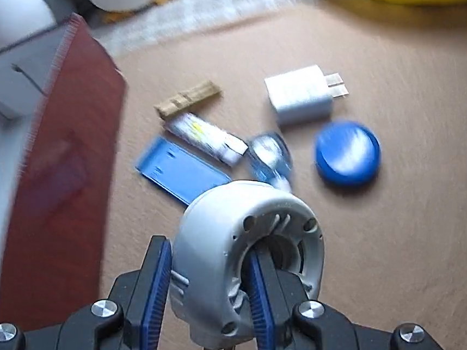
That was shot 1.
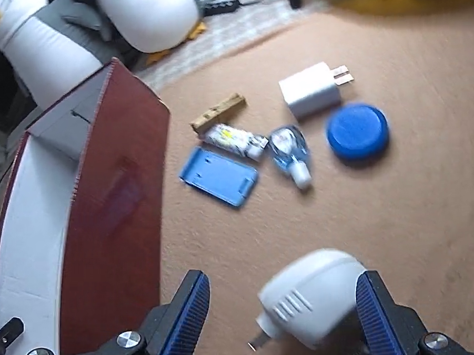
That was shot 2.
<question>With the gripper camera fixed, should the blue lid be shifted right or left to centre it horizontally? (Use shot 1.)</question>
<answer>left</answer>
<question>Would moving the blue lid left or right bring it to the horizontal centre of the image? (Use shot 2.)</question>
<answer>left</answer>
